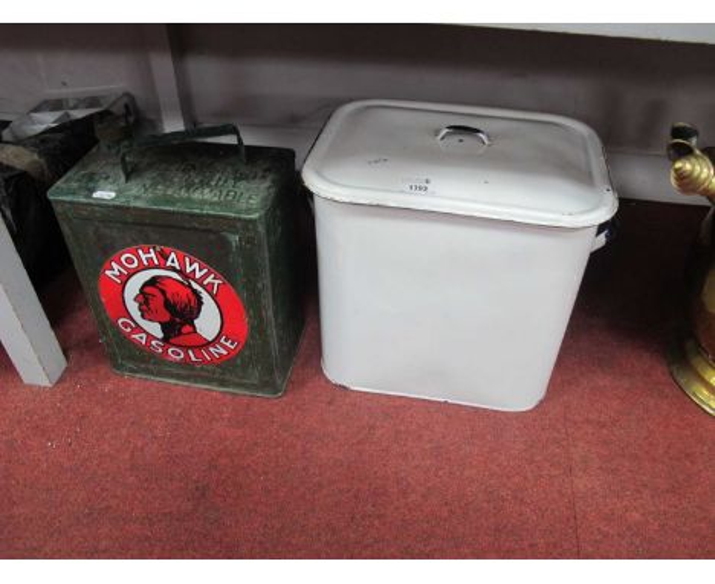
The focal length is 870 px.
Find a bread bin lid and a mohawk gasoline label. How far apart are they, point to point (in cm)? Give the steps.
Bread bin lid: at (462, 164), depth ≈ 91.1 cm
Mohawk gasoline label: at (173, 304), depth ≈ 100.1 cm
Difference in the image plane ≈ 35.6 cm
Depth difference = 100.1 - 91.1 = 9.0 cm
Straight-line distance = √(difference in the image plane² + depth difference²) = √(35.6² + 9.0²) = 36.7 cm
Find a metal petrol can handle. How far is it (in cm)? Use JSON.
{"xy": [179, 139], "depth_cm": 94.9}
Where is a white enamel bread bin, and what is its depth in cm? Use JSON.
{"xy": [452, 246], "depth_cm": 90.1}
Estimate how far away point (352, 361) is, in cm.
104.9
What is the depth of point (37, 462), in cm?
100.4
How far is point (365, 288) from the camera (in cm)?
96.0
